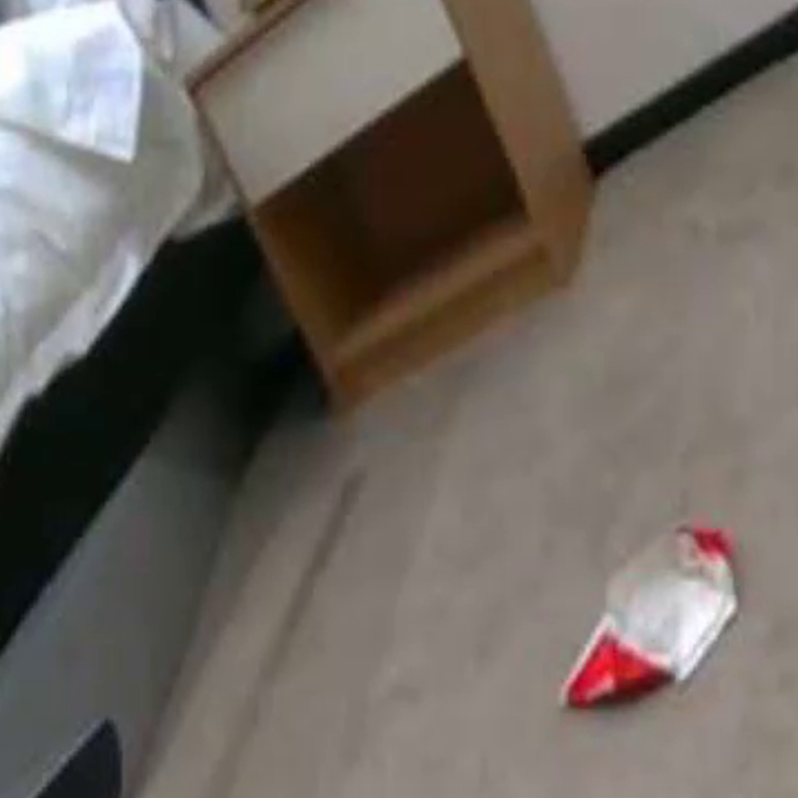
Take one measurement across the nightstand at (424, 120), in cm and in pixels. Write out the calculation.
Real span ≈ 47.4 cm
Endpoints: (245, 200), (551, 64)
Span in the image = √((551 - 245)² + (200 - 64)²) = 335 px
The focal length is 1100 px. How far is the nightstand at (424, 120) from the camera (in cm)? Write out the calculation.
Depth = focal length · real span / span in the image = 1100 · 47.4 / 335 = 155.6 cm
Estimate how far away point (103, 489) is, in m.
1.323
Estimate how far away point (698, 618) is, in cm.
83.1
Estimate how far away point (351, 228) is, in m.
1.794
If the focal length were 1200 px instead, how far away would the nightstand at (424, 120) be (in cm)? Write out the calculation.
Depth = focal length · real span / span in the image = 1200 · 47.4 / 335 = 169.8 cm
